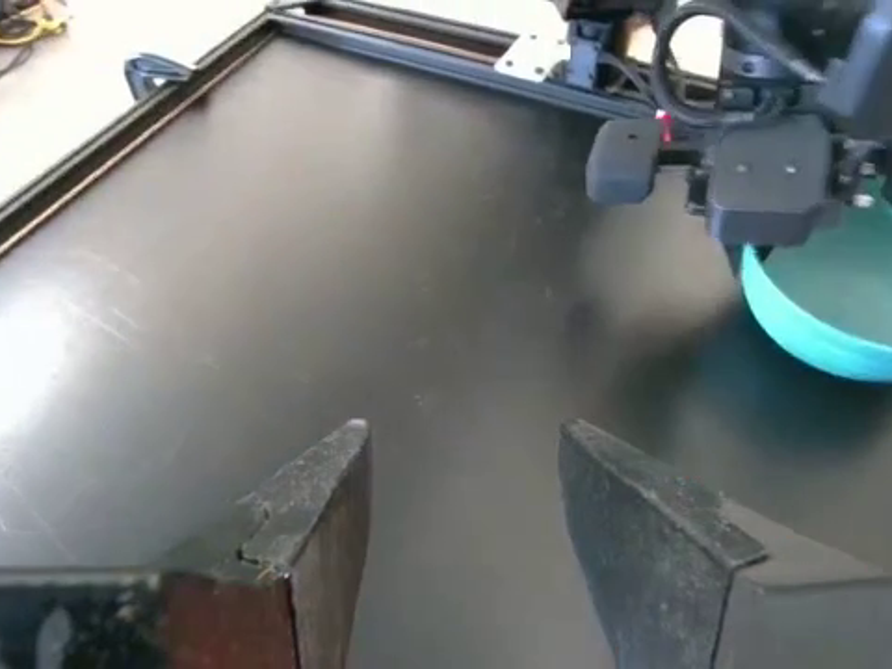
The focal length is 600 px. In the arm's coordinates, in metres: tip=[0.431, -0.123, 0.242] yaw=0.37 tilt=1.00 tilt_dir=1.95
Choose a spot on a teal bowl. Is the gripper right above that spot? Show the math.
Teal bowl: at (889, 305)
Where the gripper would land: (439, 668)
Offset right in the picture ~ 0.298 m
Offset up in the picture ~ 0.202 m
Picture right, in the arm's axes = (cos(yaw), sin(yaw)) = (cos(0.37), sin(0.37)) = (0.932, 0.362)
Picture up, in the arm's axes = (-sin(yaw), cos(yaw)) = (-0.362, 0.932)
Move = offset right * picture right + offset up * picture up = 0.298 * (0.932, 0.362) + 0.202 * (-0.362, 0.932) = (0.205, 0.296) m
Target = tip + move = (0.431, -0.123) + (0.205, 0.296) = (0.636, 0.173) m
Distance to move = sqrt(0.205**2 + 0.296**2) = 0.360 m
Lined up (within 0.02 m)? 0.360 >= 0.02, so no
